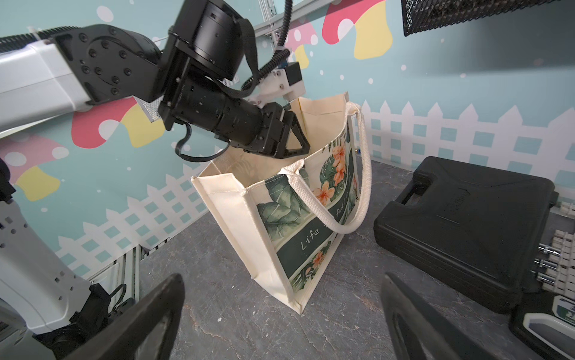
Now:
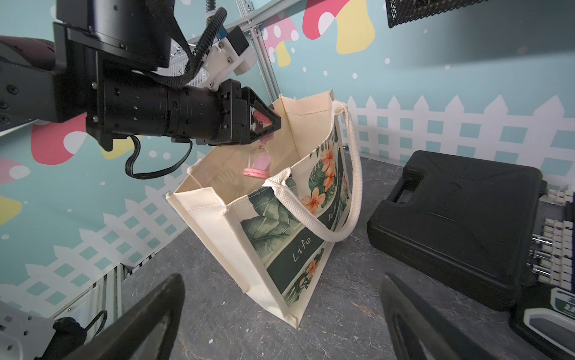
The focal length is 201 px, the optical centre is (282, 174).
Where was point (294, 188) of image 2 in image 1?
[306, 179]
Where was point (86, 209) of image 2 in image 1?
[113, 191]
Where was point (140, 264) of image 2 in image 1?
[156, 246]
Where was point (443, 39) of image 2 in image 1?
[459, 48]
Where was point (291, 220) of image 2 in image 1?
[301, 210]
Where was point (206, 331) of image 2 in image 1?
[215, 310]
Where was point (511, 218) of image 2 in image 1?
[517, 225]
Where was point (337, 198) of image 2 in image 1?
[346, 195]
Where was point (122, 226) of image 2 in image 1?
[142, 210]
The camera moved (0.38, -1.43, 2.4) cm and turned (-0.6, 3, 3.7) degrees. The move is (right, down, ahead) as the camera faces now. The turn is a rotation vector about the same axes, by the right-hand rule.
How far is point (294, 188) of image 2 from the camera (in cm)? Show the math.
Match in image 1: (306, 179)
Lens distortion: small
With the camera's turn undone = (306, 179) rotated by (0.6, -3, -3.7) degrees = (296, 176)
Parallax in y = 176 - 188 = -12 px
Pixels from centre = 176 - 174 = 2 px
Depth = (focal length × move down - pixels from centre × move ahead) / parallax = (201 × (-1.43) - 2 × 2.4) / (-12) = (-287.43 - 4.8) / (-12) = -292.23 / (-12) = 24.4 cm
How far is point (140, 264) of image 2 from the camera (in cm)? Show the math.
Match in image 1: (156, 246)
Lens distortion: small, but non-square pixels can throw off triangulation
Depth by eye ≈ 65.2 cm
